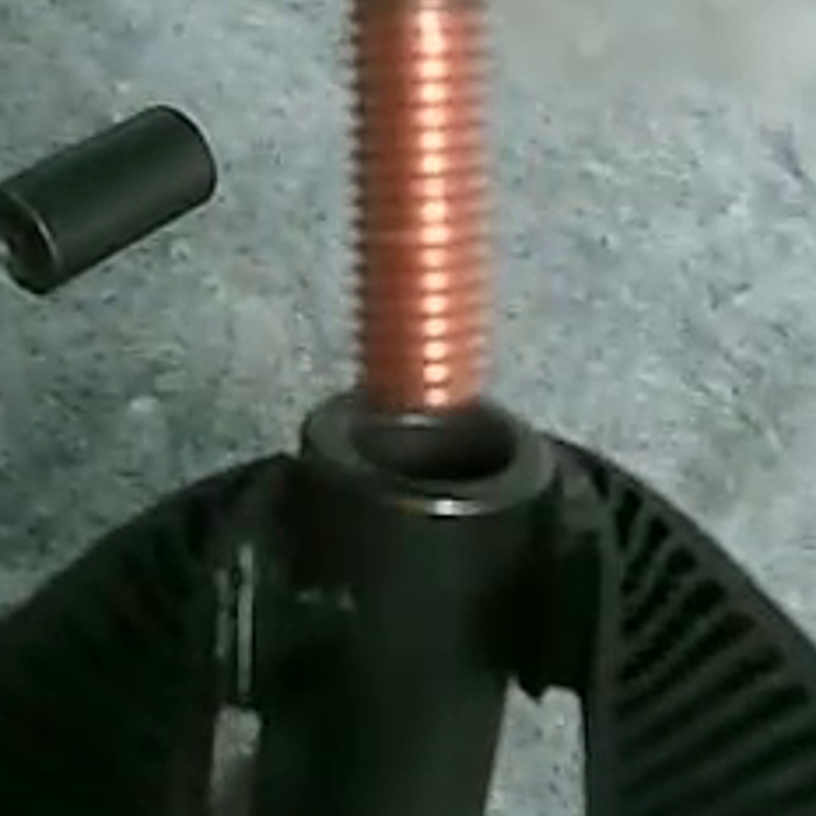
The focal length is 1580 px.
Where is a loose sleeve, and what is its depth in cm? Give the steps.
Location: (96, 197)
Edge pixels: (68, 143), (125, 248)
Span in pixels = sqrt((125 - 68)**2 + (248 - 143)**2) = 119 px
Physical span ~ 1.8 cm
Depth = focal length * physical span / span in pixels = 1580 * 1.8 / 119 = 23.9 cm
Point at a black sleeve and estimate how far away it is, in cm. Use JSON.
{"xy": [390, 667], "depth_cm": 11.5}
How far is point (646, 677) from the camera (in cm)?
10.0
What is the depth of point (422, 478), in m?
0.117
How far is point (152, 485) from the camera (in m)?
0.222
